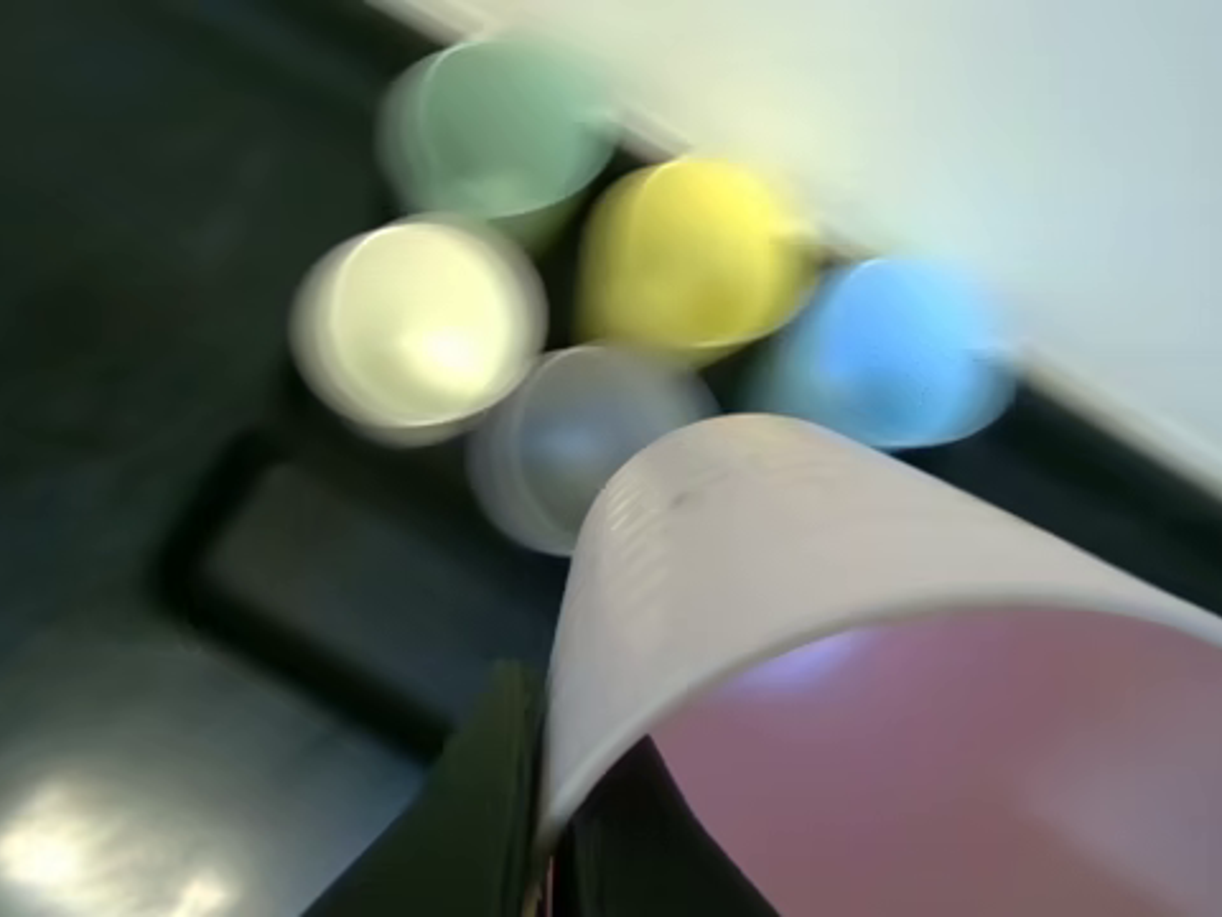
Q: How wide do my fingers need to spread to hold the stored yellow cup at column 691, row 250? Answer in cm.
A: 9 cm
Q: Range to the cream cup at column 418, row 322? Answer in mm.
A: I'd say 299 mm.
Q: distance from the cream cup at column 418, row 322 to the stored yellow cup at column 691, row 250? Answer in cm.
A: Around 11 cm, point to point.
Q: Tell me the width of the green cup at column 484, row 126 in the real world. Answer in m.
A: My estimate is 0.08 m.
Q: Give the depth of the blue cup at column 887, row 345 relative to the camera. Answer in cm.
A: Estimated at 32 cm.
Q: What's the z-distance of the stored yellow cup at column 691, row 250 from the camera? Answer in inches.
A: Depth: 12 in.
